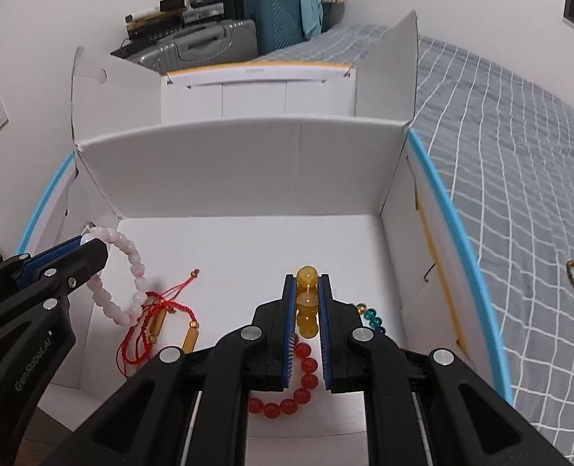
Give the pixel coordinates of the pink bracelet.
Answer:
(134,265)

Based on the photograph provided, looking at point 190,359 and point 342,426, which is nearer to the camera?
point 190,359

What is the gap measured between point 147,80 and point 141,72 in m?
0.023

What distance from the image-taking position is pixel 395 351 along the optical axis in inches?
2.68

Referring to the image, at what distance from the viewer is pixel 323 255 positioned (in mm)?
258

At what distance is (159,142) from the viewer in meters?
0.208

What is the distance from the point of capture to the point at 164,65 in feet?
1.713

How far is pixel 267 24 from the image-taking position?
688mm

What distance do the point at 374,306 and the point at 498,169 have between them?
36.9cm

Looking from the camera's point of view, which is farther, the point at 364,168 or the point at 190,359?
the point at 364,168

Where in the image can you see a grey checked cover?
[534,156]

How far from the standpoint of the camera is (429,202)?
16.3 centimetres

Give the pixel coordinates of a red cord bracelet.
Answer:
(163,311)

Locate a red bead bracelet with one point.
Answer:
[303, 379]

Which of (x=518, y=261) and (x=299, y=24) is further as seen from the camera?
(x=299, y=24)

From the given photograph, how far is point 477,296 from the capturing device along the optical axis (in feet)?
0.355

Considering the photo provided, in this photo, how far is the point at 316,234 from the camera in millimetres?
272

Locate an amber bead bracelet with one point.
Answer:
(306, 320)

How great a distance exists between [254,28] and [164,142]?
2.467 feet

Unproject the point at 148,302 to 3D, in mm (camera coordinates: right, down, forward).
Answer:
(-139, 70, 228)

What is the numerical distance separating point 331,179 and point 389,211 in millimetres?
70

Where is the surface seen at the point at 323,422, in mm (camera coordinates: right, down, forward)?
(25, 152, 167)
